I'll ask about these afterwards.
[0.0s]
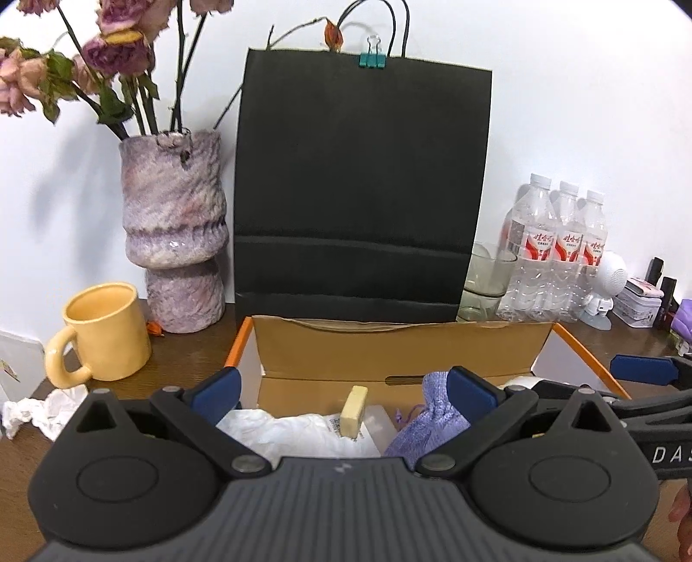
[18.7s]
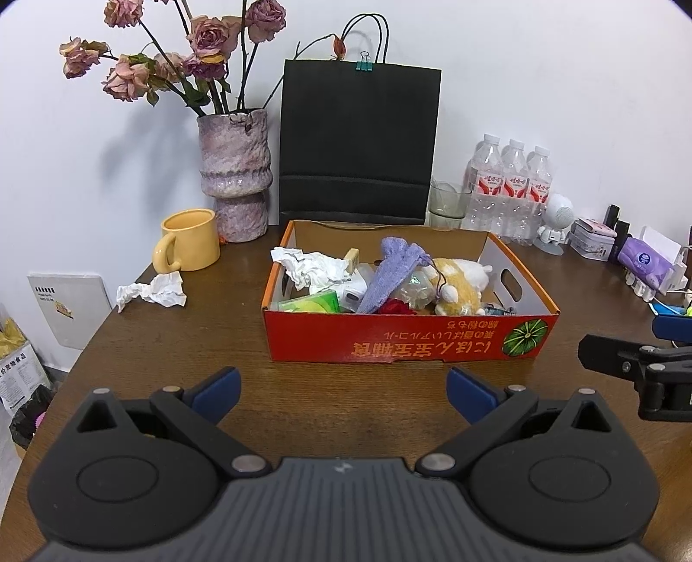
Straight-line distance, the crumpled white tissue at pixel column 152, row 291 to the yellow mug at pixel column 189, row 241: 10.2 cm.
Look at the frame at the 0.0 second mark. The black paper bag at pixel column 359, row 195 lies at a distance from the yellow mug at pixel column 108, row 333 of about 28.8 cm.
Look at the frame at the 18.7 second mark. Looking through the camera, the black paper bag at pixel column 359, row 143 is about 48.6 cm away.
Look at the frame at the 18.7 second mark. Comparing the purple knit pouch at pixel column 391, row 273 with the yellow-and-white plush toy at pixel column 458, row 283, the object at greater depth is the yellow-and-white plush toy.
